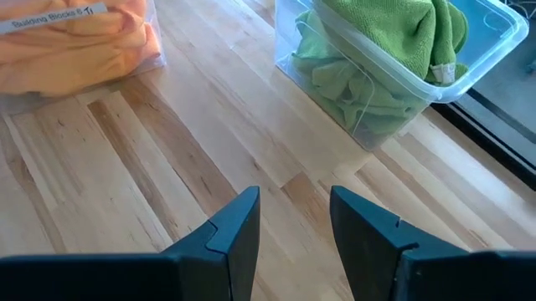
Lateral shift needed to align the end effector with the cloth seen at (64, 55)?
Answer: 0.264 m to the left, more or less.
Determine the lateral and vertical displacement of the end effector required to align it with the white label seen at (13, 25) in the gripper's own frame.
Answer: It needs 0.265 m to the left and 0.078 m up.
How much up or down, in tool terms, separates the jaws' aim from the cloth seen at (64, 55)?
Answer: Approximately 0.050 m up.
